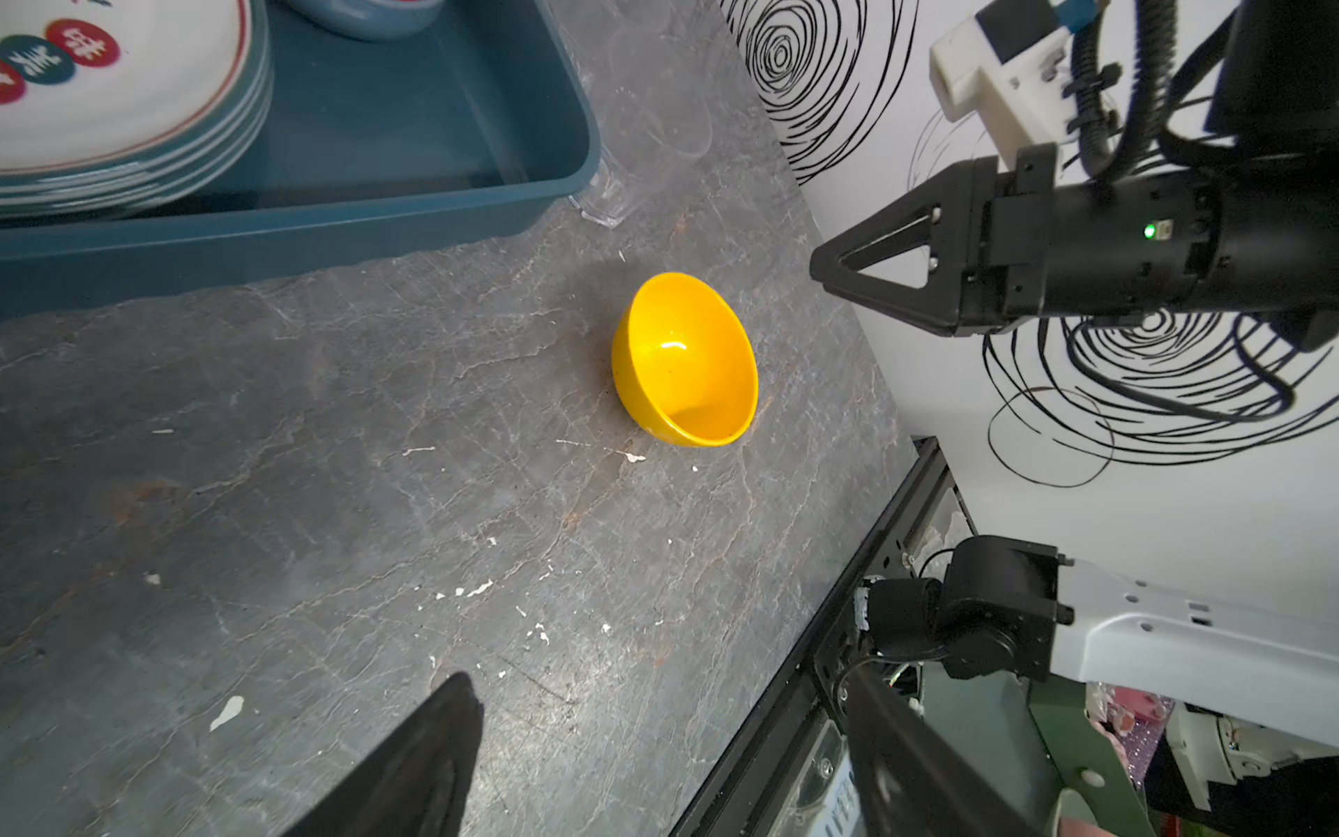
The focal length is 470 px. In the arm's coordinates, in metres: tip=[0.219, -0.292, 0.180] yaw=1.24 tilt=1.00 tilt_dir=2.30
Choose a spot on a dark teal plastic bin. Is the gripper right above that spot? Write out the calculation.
Dark teal plastic bin: pixel (425, 141)
Going straight down, the gripper lands at: (436, 650)
Gap right in the picture ≈ -0.050 m
Gap up in the picture ≈ 0.264 m
Picture right, in the arm's axes = (cos(yaw), sin(yaw)) = (cos(1.24), sin(1.24)) = (0.325, 0.946)
Picture up, in the arm's axes = (-sin(yaw), cos(yaw)) = (-0.946, 0.325)
Move = gap right × picture right + gap up × picture up = -0.050 × (0.325, 0.946) + 0.264 × (-0.946, 0.325) = (-0.266, 0.038) m
New position = tip + move = (0.219, -0.292) + (-0.266, 0.038) = (-0.047, -0.254) m
Distance to move = √((-0.266)² + 0.038²) = 0.269 m
Lined up (within 0.02 m)? 0.269 ≥ 0.02, so no
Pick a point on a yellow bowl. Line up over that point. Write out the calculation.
Yellow bowl: pixel (685, 367)
Going straight down, the gripper lands at: (436, 650)
Gap right in the picture ≈ 0.142 m
Gap up in the picture ≈ 0.176 m
Picture right, in the arm's axes = (cos(yaw), sin(yaw)) = (cos(1.24), sin(1.24)) = (0.325, 0.946)
Picture up, in the arm's axes = (-sin(yaw), cos(yaw)) = (-0.946, 0.325)
Move = gap right × picture right + gap up × picture up = 0.142 × (0.325, 0.946) + 0.176 × (-0.946, 0.325) = (-0.120, 0.192) m
New position = tip + move = (0.219, -0.292) + (-0.120, 0.192) = (0.099, -0.100) m
Distance to move = √((-0.120)² + 0.192²) = 0.226 m
Lined up before moving (within 0.02 m)? 0.226 ≥ 0.02, so no
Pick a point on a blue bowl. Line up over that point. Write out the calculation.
Blue bowl: pixel (369, 27)
Going straight down, the gripper lands at: (436, 650)
Gap right in the picture ≈ -0.087 m
Gap up in the picture ≈ 0.290 m
Picture right, in the arm's axes = (cos(yaw), sin(yaw)) = (cos(1.24), sin(1.24)) = (0.325, 0.946)
Picture up, in the arm's axes = (-sin(yaw), cos(yaw)) = (-0.946, 0.325)
Move = gap right × picture right + gap up × picture up = -0.087 × (0.325, 0.946) + 0.290 × (-0.946, 0.325) = (-0.303, 0.012) m
New position = tip + move = (0.219, -0.292) + (-0.303, 0.012) = (-0.084, -0.280) m
Distance to move = √((-0.303)² + 0.012²) = 0.303 m
Lined up before moving (within 0.02 m)? 0.303 ≥ 0.02, so no
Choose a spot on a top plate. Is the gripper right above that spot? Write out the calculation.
Top plate: pixel (114, 71)
Going straight down, the gripper lands at: (436, 650)
Gap right in the picture ≈ -0.154 m
Gap up in the picture ≈ 0.198 m
Picture right, in the arm's axes = (cos(yaw), sin(yaw)) = (cos(1.24), sin(1.24)) = (0.325, 0.946)
Picture up, in the arm's axes = (-sin(yaw), cos(yaw)) = (-0.946, 0.325)
Move = gap right × picture right + gap up × picture up = -0.154 × (0.325, 0.946) + 0.198 × (-0.946, 0.325) = (-0.237, -0.081) m
New position = tip + move = (0.219, -0.292) + (-0.237, -0.081) = (-0.018, -0.373) m
Distance to move = √((-0.237)² + (-0.081)²) = 0.250 m
Lined up (within 0.02 m)? 0.250 ≥ 0.02, so no
